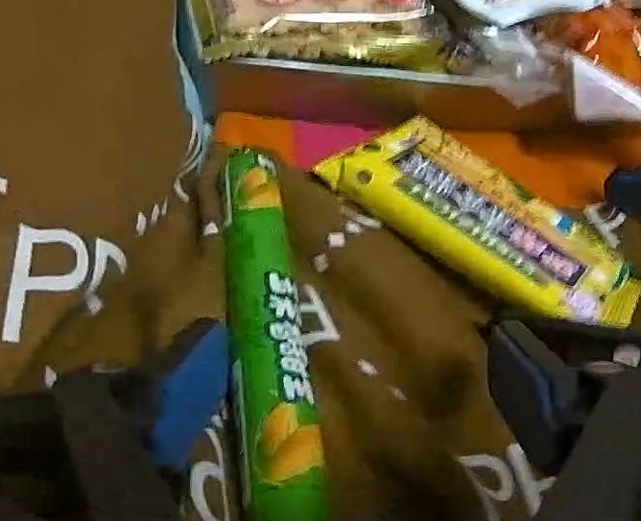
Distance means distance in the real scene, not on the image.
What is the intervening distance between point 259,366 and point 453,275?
78mm

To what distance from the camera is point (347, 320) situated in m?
0.186

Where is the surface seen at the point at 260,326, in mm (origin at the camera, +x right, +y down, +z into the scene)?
(-14, 15, 164)

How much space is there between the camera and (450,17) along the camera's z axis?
252mm

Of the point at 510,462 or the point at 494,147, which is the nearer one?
the point at 510,462

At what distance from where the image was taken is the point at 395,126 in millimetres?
250

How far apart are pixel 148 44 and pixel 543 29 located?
0.164 m

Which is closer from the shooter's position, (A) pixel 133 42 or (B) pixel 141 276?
(B) pixel 141 276

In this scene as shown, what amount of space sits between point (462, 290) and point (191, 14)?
4.79 inches

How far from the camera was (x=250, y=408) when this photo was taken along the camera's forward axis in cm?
14.9

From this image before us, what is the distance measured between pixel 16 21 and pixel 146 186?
5.2 cm

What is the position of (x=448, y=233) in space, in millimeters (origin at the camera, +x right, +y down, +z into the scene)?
(37, -8, 207)

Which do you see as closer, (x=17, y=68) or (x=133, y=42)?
(x=17, y=68)

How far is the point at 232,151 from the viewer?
21.6cm

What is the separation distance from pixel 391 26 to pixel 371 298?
0.099 meters

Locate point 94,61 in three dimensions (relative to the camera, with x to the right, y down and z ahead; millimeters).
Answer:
(-56, -48, 166)

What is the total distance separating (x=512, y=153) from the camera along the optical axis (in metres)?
0.267

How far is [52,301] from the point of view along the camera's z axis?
0.120 m

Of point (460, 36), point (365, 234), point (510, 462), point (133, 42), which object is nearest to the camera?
point (510, 462)

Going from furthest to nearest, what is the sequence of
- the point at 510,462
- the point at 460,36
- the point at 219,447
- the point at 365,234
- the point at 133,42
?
1. the point at 460,36
2. the point at 365,234
3. the point at 133,42
4. the point at 510,462
5. the point at 219,447

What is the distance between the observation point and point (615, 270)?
212 millimetres

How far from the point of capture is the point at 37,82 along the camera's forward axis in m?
0.148

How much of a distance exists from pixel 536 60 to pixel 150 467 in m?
0.237
